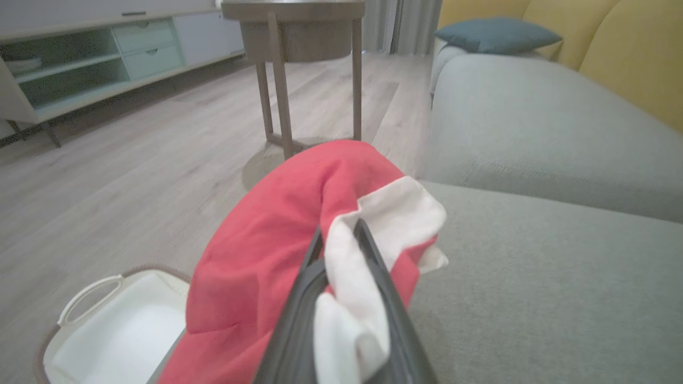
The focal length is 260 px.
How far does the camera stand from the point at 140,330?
0.487 metres

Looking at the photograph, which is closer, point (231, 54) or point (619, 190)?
point (619, 190)

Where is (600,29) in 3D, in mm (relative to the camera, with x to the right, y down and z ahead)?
(1111, -752, 1042)

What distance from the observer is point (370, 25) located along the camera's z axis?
3.117 m

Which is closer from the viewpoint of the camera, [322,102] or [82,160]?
[82,160]

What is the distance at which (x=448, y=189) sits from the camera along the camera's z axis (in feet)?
1.183

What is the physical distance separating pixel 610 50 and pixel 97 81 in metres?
2.618

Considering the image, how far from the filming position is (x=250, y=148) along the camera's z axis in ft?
4.087

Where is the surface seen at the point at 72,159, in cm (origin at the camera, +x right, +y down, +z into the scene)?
(-125.9, -20.8, 116.3)

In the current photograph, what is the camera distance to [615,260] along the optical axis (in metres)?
0.244

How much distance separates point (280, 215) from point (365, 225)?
3.4cm

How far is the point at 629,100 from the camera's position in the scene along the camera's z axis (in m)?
0.813

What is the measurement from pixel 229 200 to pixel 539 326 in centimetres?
92.8

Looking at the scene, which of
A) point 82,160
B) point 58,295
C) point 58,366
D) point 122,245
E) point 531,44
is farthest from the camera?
point 531,44

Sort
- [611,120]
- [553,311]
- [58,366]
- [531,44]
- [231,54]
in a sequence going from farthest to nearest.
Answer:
1. [231,54]
2. [531,44]
3. [611,120]
4. [58,366]
5. [553,311]

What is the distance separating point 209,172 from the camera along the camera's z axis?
3.538ft

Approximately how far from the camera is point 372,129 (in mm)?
1411

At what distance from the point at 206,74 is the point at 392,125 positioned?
76.15 inches

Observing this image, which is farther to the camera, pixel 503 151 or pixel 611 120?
pixel 611 120

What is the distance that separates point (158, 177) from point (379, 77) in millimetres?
1925

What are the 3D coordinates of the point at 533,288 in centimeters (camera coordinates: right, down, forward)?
(16.7, 7.4, 22.2)

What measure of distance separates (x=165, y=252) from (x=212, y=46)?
2.008 m

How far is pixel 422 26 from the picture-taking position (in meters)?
2.993
